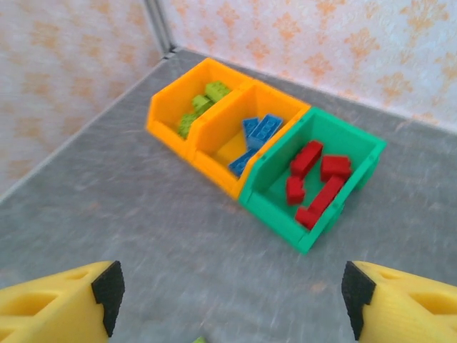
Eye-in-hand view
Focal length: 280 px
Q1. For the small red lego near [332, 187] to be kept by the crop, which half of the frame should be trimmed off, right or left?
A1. left

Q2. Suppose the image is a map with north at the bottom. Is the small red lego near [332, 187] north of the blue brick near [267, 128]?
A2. yes

